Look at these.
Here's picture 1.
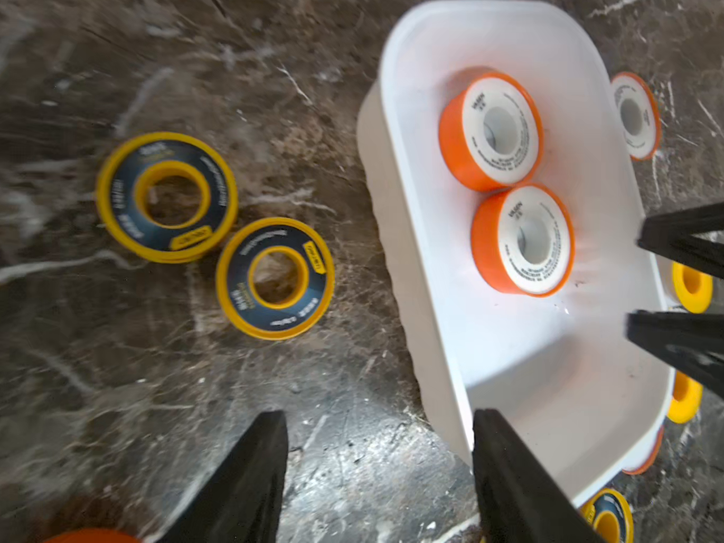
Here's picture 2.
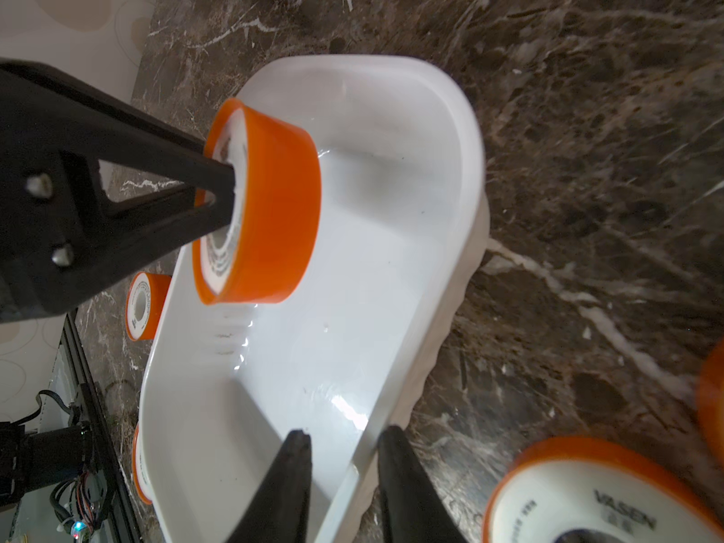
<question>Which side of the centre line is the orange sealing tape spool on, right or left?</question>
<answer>left</answer>
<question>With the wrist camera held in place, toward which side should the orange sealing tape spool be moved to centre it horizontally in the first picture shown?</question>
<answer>left</answer>
